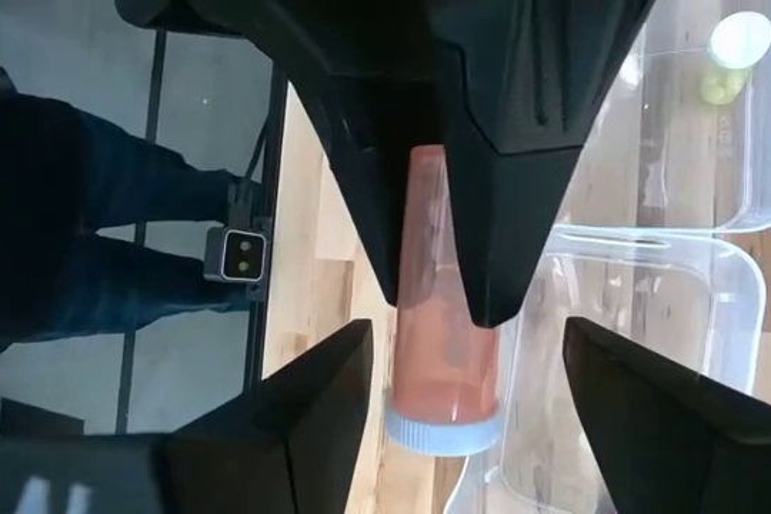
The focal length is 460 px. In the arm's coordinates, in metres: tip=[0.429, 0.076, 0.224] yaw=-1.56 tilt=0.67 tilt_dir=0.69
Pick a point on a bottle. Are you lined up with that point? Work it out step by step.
Bottle: pixel (441, 401)
Spot straight below the gripper: (475, 335)
Gap right in the picture ≈ -0.001 m
Gap up in the picture ≈ -0.013 m
Picture right, in the arm's axes = (cos(yaw), sin(yaw)) = (cos(-1.56), sin(-1.56)) = (0.011, -1.000)
Picture up, in the arm's axes = (-sin(yaw), cos(yaw)) = (1.000, 0.011)
Move = gap right * picture right + gap up * picture up = -0.001 * (0.011, -1.000) + (-0.013) * (1.000, 0.011) = (-0.013, 0.001) m
Target = tip + move = (0.429, 0.076) + (-0.013, 0.001) = (0.416, 0.077) m
Distance to move = sqrt((-0.013)^2 + 0.001^2) = 0.013 m
Lined up (within 0.02 m)? 0.013 < 0.02, so yes
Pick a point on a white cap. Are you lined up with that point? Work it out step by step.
White cap: pixel (436, 440)
Spot straight below the gripper: (475, 335)
Gap right in the picture ≈ -0.003 m
Gap up in the picture ≈ -0.021 m
Picture right, in the arm's axes = (cos(yaw), sin(yaw)) = (cos(-1.56), sin(-1.56)) = (0.011, -1.000)
Picture up, in the arm's axes = (-sin(yaw), cos(yaw)) = (1.000, 0.011)
Move = gap right * picture right + gap up * picture up = -0.003 * (0.011, -1.000) + (-0.021) * (1.000, 0.011) = (-0.021, 0.003) m
Target = tip + move = (0.429, 0.076) + (-0.021, 0.003) = (0.408, 0.079) m
Distance to move = sqrt((-0.021)^2 + 0.003^2) = 0.021 m
Lined up (within 0.02 m)? 0.021 >= 0.02, so no
